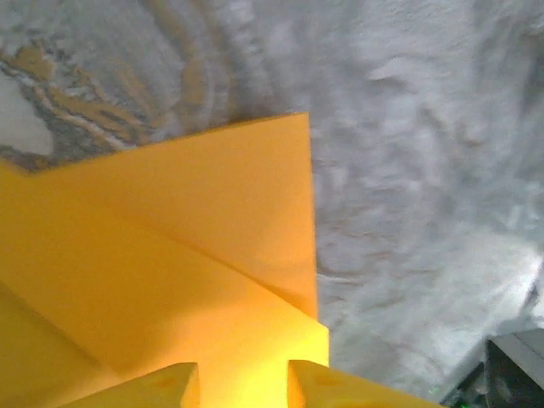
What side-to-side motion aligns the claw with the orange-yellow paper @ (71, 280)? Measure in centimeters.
3.5 centimeters left

